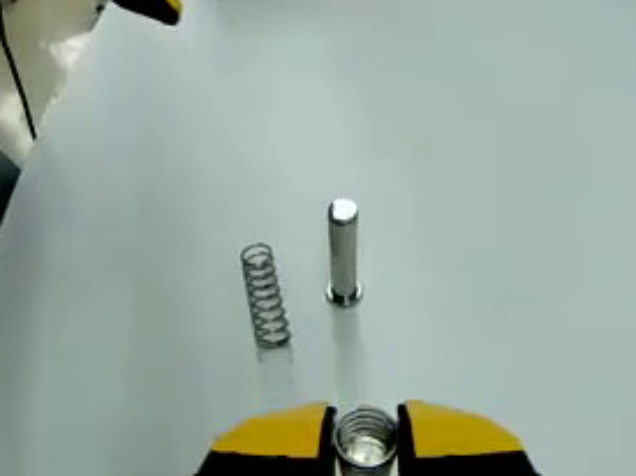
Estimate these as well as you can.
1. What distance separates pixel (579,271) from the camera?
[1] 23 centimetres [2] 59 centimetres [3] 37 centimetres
[1] 23 centimetres
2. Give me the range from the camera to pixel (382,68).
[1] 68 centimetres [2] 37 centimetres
[2] 37 centimetres
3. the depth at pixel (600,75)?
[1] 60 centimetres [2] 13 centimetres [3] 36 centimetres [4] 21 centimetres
[3] 36 centimetres
